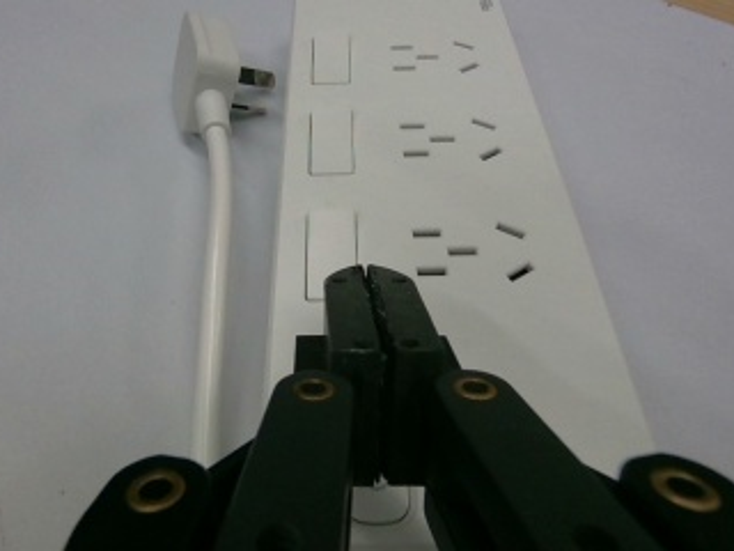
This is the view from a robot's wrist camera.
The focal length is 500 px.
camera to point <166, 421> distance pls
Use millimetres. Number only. 133
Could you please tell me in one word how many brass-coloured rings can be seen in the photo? Four
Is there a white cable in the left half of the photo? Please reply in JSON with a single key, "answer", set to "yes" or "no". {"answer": "yes"}
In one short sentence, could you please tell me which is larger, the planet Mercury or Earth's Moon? Mercury is larger than Earth's Moon.
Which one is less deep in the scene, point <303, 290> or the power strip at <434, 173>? point <303, 290>
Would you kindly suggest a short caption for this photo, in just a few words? Gripper over a power strip
